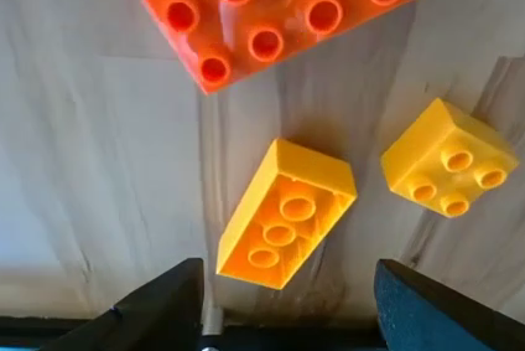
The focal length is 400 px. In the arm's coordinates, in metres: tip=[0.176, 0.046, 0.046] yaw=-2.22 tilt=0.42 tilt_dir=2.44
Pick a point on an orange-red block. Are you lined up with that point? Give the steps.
Orange-red block: at (276, 19)
Where the gripper would land: (292, 184)
Gap right in the image ≈ -0.006 m
Gap up in the image ≈ 0.054 m
Image right, in the arm's axes = (cos(yaw), sin(yaw)) = (cos(-2.22), sin(-2.22)) = (-0.605, -0.797)
Image up, in the arm's axes = (-sin(yaw), cos(yaw)) = (0.797, -0.605)
Move = gap right * image right + gap up * image up = -0.006 * (-0.605, -0.797) + 0.054 * (0.797, -0.605) = (0.047, -0.028) m
Target = tip + move = (0.176, 0.046) + (0.047, -0.028) = (0.223, 0.018) m
Length of the move = sqrt(0.047^2 + (-0.028)^2) = 0.055 m
Lined up (within 0.02 m)? 0.055 >= 0.02, so no
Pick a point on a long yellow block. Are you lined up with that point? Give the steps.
Long yellow block: at (282, 215)
Where the gripper would land: (292, 184)
Gap right in the image ≈ -0.003 m
Gap up in the image ≈ -0.013 m
Image right, in the arm's axes = (cos(yaw), sin(yaw)) = (cos(-2.22), sin(-2.22)) = (-0.605, -0.797)
Image up, in the arm's axes = (-sin(yaw), cos(yaw)) = (0.797, -0.605)
Move = gap right * image right + gap up * image up = -0.003 * (-0.605, -0.797) + (-0.013) * (0.797, -0.605) = (-0.009, 0.010) m
Target = tip + move = (0.176, 0.046) + (-0.009, 0.010) = (0.167, 0.056) m
Length of the move = sqrt((-0.009)^2 + 0.010^2) = 0.013 m
Lined up (within 0.02 m)? 0.013 < 0.02, so yes
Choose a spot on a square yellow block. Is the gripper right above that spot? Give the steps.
Square yellow block: at (450, 159)
Where the gripper would land: (292, 184)
Gap right in the image ≈ 0.052 m
Gap up in the image ≈ 0.009 m
Image right, in the arm's axes = (cos(yaw), sin(yaw)) = (cos(-2.22), sin(-2.22)) = (-0.605, -0.797)
Image up, in the arm's axes = (-sin(yaw), cos(yaw)) = (0.797, -0.605)
Move = gap right * image right + gap up * image up = 0.052 * (-0.605, -0.797) + 0.009 * (0.797, -0.605) = (-0.024, -0.047) m
Target = tip + move = (0.176, 0.046) + (-0.024, -0.047) = (0.152, -0.001) m
Length of the move = sqrt((-0.024)^2 + (-0.047)^2) = 0.053 m
Lined up (within 0.02 m)? 0.053 >= 0.02, so no
